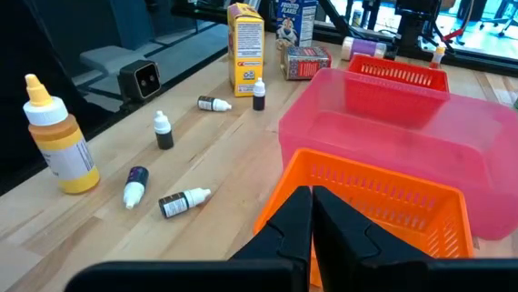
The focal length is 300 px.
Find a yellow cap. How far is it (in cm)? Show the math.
Pixel: (41, 98)
Endpoints: (34, 74), (42, 106)
Span in the image = √((42 − 34)² + (106 − 74)²) = 33 px
Physical span ≈ 2.5 cm
Depth = focal length × physical span / span in the image = 300 × 2.5 / 33 = 22.7 cm
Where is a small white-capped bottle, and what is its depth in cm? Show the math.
Pixel: (176, 203)
Endpoints: (161, 209), (210, 193)
Span in the image = √((210 − 161)² + (209 − 193)²) = 52 px
Physical span ≈ 4.7 cm
Depth = focal length × physical span / span in the image = 300 × 4.7 / 52 = 27.1 cm
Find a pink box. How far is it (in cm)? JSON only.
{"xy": [455, 144], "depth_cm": 41.3}
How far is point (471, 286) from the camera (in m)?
0.036
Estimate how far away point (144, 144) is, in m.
0.367
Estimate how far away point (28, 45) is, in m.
0.415
